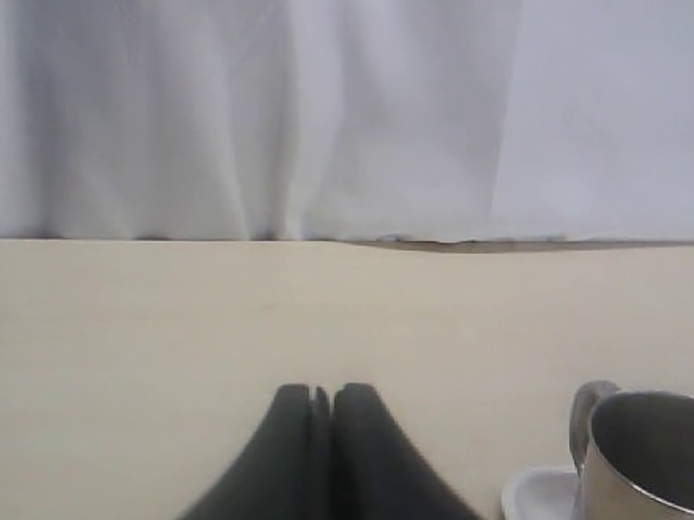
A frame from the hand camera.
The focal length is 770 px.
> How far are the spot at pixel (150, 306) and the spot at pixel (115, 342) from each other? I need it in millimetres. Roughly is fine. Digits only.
54
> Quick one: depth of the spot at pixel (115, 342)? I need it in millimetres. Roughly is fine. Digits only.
537
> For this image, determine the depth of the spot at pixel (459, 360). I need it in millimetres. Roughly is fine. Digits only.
536
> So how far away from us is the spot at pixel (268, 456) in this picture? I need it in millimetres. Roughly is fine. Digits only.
91
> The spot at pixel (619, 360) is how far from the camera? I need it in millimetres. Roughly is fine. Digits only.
547
